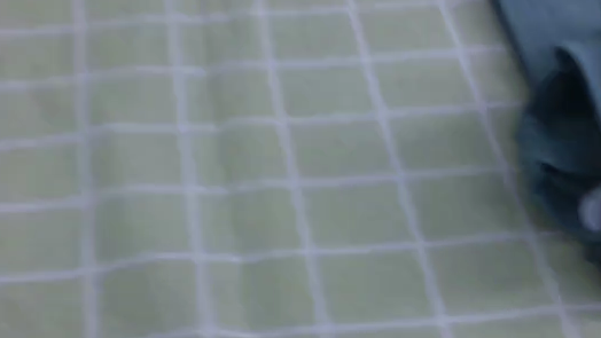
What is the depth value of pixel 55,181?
46.9 centimeters
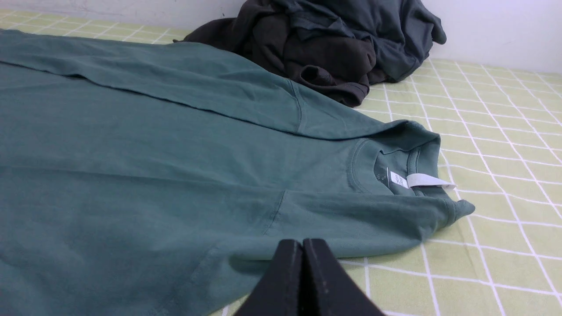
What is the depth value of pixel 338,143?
46.6 centimeters
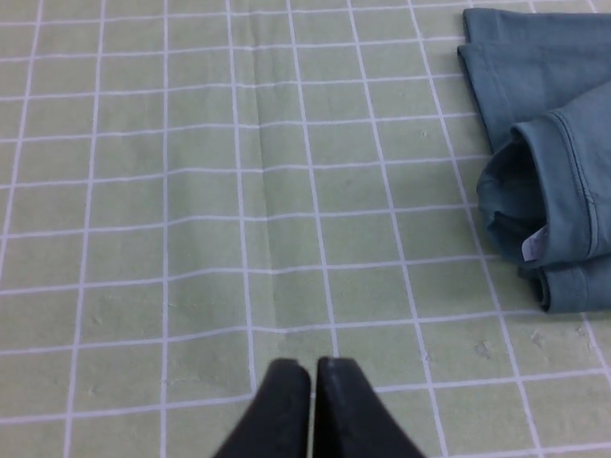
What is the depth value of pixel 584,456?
37.2 centimeters
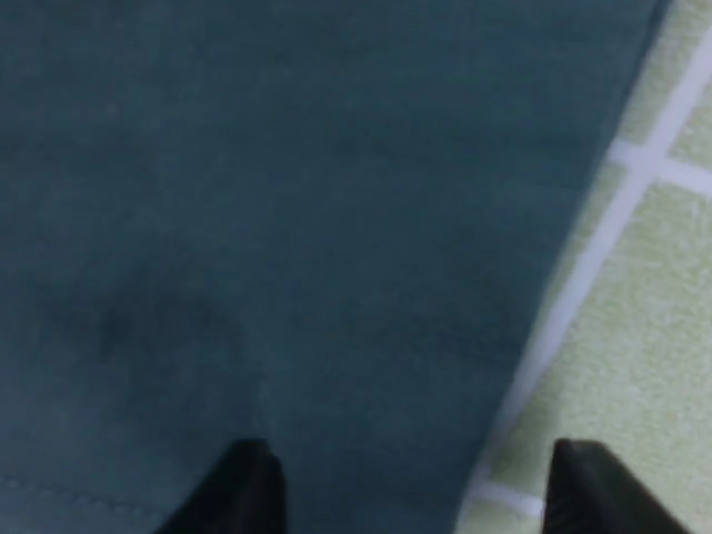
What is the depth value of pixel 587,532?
9.6 centimeters
